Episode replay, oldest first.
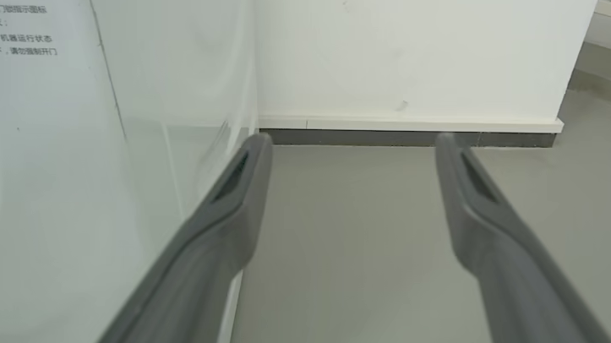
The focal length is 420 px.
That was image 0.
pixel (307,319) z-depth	635 millimetres
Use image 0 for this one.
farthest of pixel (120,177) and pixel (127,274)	pixel (127,274)
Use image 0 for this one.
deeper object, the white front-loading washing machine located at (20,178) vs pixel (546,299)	the white front-loading washing machine located at (20,178)
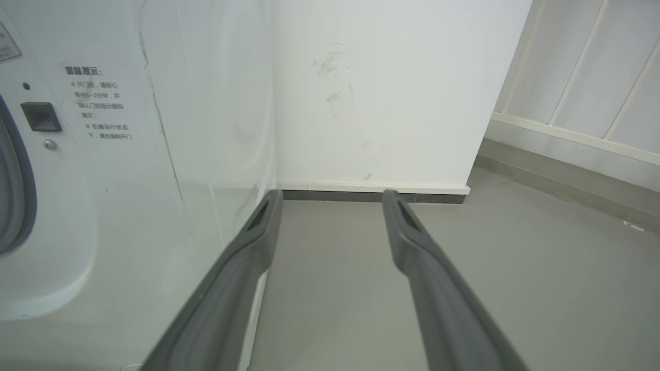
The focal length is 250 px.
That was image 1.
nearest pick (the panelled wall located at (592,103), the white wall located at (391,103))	the white wall
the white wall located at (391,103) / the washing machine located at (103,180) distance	755 millimetres
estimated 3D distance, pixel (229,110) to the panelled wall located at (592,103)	1571 millimetres
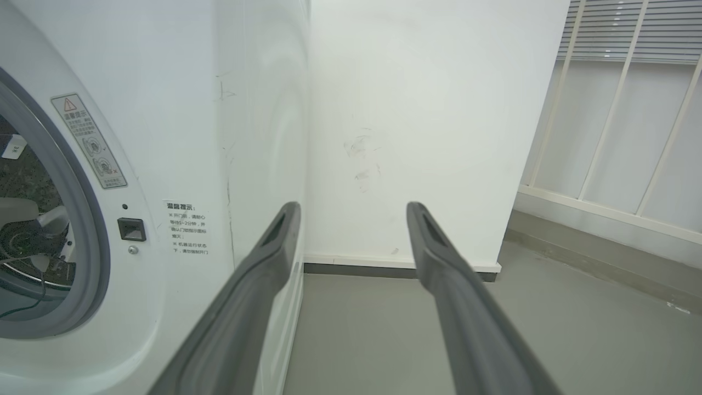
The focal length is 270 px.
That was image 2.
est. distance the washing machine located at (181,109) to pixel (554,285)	1288 millimetres
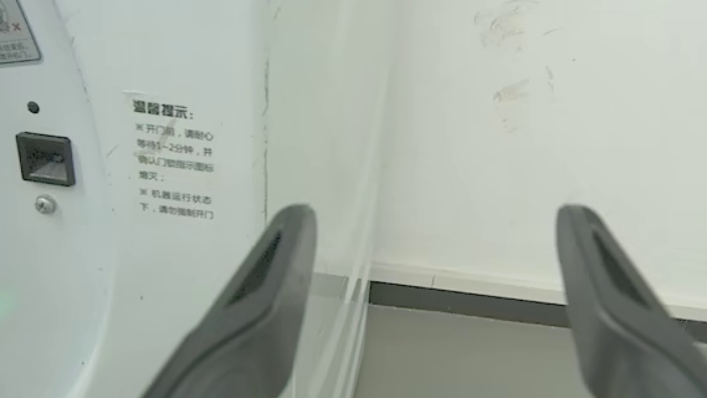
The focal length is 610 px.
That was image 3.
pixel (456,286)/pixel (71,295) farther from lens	pixel (456,286)
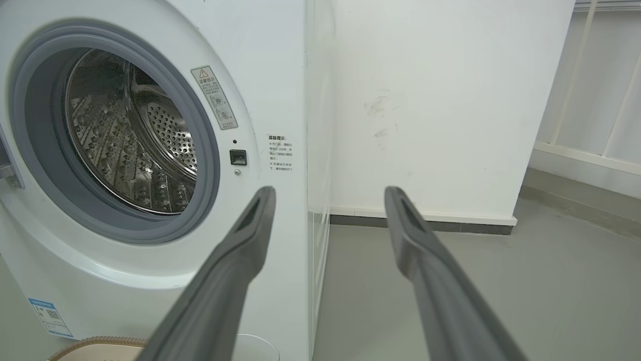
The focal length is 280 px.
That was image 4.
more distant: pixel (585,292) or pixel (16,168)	pixel (585,292)
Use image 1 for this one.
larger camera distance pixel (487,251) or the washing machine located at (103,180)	pixel (487,251)
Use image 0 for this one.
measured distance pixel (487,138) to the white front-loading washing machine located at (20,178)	920 millimetres
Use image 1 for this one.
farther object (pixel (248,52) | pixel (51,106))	pixel (248,52)
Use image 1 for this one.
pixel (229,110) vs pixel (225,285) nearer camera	pixel (225,285)
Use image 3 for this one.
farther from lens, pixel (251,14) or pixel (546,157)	pixel (546,157)
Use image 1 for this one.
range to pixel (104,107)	158 millimetres
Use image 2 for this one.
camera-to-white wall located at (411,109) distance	810 millimetres
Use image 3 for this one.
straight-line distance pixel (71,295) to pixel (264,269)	243 millimetres
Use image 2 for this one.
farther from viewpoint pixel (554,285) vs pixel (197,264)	pixel (554,285)
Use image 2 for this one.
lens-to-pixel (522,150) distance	844 millimetres
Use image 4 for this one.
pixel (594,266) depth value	873 millimetres
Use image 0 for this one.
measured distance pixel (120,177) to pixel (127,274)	87 millimetres
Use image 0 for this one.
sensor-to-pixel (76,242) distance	289 millimetres
